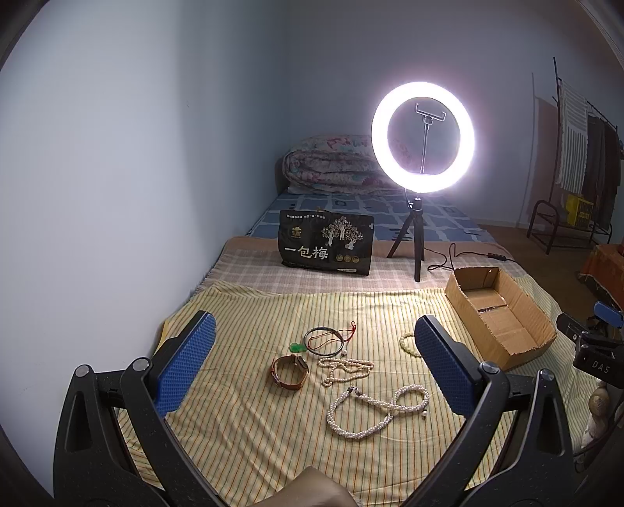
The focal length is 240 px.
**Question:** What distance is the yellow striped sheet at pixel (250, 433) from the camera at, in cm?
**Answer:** 24.4 cm from the camera.

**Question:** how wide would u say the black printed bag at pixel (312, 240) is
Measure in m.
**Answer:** Best guess: 0.144 m.

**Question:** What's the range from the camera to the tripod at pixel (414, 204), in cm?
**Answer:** The tripod at pixel (414, 204) sits about 54.8 cm away.

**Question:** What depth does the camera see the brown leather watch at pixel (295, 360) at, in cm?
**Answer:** It's 35.2 cm away.

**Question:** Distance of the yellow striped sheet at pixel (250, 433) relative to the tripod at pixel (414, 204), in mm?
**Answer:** Roughly 574 mm.

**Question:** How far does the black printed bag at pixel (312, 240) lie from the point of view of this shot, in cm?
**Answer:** The camera is 59.4 cm from the black printed bag at pixel (312, 240).

